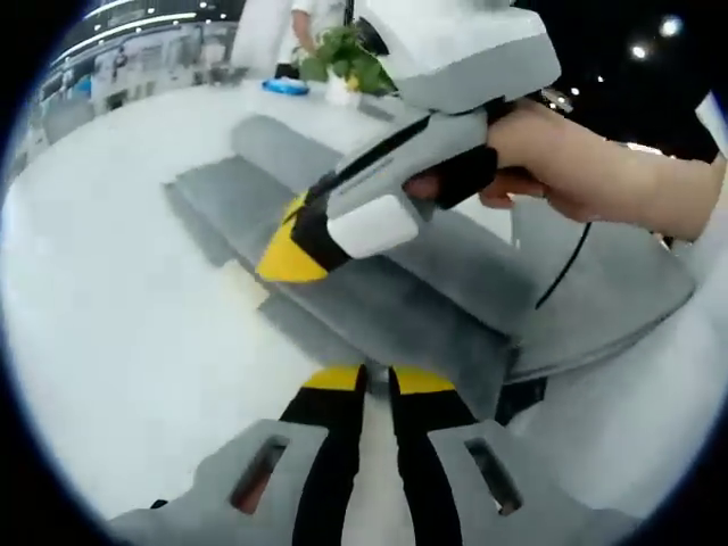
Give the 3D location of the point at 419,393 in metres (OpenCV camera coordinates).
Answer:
(0.020, 0.051, 0.092)

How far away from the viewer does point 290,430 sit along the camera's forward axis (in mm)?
61

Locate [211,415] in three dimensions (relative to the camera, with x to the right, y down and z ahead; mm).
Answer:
(-87, 77, 91)

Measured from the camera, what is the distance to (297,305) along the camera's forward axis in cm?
15.5

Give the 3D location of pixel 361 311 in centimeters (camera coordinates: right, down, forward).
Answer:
(-0.7, 2.5, 15.2)

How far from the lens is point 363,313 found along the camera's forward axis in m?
0.151

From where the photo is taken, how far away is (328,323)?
14.4cm

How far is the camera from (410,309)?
0.520 ft

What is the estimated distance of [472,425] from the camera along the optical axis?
0.207ft

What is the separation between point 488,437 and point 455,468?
0.70 inches

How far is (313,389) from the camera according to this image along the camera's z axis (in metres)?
0.092

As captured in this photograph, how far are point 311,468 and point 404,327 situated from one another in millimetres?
112

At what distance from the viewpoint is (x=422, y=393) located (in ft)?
0.301

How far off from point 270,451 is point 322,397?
0.114 feet

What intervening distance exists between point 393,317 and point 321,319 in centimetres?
4.5

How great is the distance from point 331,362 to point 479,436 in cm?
9.9

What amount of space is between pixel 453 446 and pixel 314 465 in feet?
0.129

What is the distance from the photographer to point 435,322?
0.157 m
